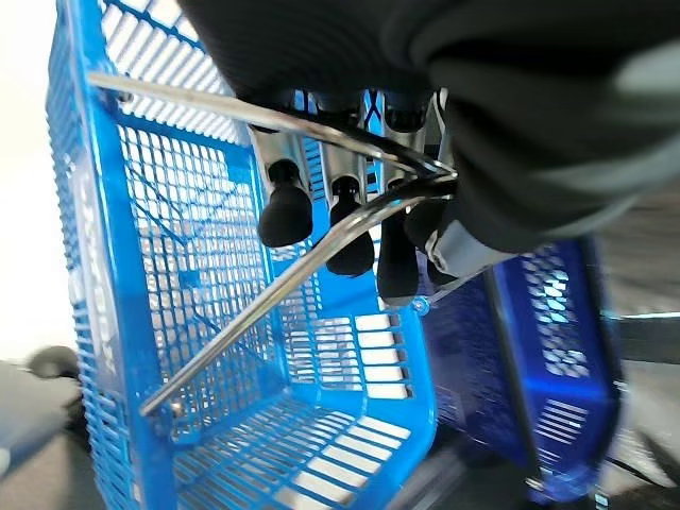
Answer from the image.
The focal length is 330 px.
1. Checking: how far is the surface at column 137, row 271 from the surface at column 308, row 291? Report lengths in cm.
It's about 24.8 cm.
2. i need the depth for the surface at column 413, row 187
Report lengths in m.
Maybe 0.102 m.
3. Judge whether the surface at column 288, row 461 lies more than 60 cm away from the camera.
Nope.
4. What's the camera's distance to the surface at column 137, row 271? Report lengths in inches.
Somewhere near 7.2 in.
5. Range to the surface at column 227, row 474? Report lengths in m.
Roughly 0.271 m.
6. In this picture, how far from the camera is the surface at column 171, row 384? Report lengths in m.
Maybe 0.169 m.
